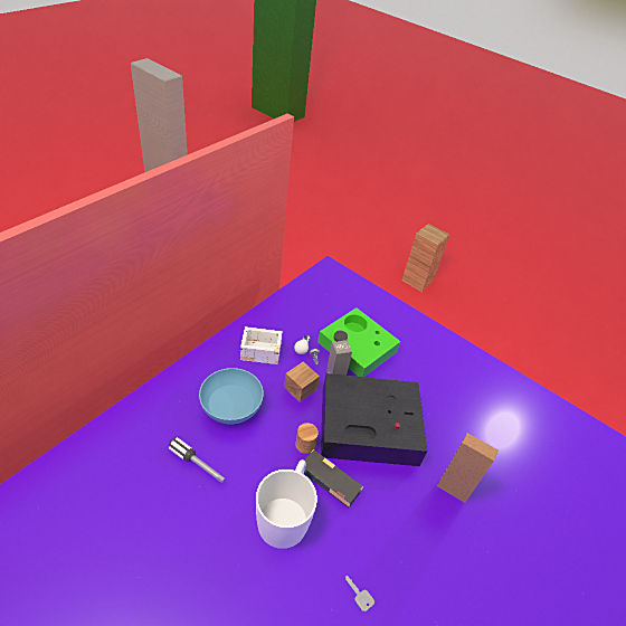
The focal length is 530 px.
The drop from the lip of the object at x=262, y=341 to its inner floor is 3.3 centimeters.
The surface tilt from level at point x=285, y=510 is 0°.
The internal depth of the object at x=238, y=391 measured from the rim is 3.0 centimeters.
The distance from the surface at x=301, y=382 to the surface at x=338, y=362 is 8.0 centimeters.
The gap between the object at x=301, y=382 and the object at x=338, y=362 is 3.4 centimeters.
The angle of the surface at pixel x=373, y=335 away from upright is 87°.
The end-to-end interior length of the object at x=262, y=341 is 6.2 centimeters.
